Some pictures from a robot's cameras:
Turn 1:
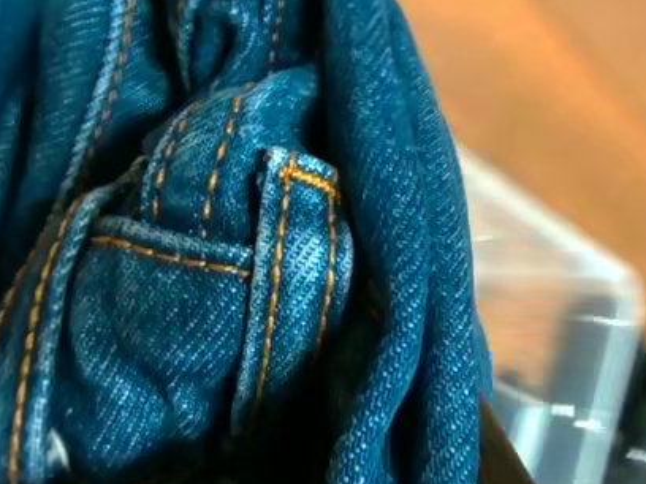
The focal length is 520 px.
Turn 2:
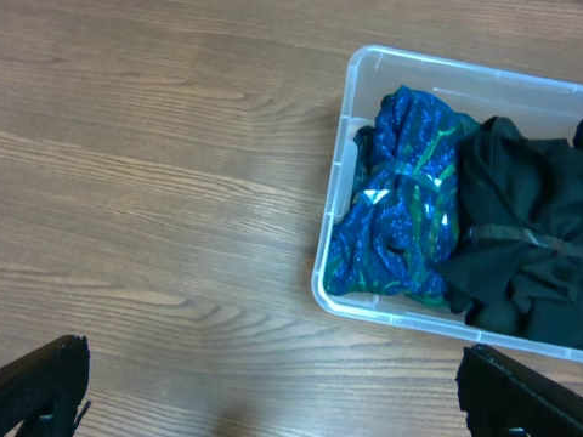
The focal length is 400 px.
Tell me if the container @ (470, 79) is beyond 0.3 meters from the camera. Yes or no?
Yes
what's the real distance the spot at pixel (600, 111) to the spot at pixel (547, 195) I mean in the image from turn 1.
0.138 meters
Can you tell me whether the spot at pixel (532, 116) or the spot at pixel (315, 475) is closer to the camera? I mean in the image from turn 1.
The spot at pixel (315, 475)
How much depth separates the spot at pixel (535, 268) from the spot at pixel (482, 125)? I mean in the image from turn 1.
0.106 meters
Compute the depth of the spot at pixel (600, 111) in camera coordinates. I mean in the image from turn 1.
0.534 meters
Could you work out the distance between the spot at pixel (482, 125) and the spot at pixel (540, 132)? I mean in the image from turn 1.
0.084 meters
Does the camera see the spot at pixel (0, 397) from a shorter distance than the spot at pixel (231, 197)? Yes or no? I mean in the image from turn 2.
Yes
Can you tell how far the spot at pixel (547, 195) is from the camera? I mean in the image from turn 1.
0.490 meters
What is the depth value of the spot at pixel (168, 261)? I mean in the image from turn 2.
0.487 meters
